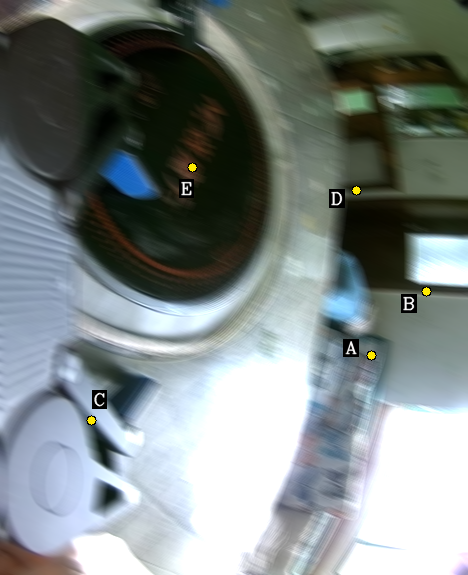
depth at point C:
6.4 centimetres
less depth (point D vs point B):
point B
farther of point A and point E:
point A
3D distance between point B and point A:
66.9 centimetres
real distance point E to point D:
248.3 centimetres
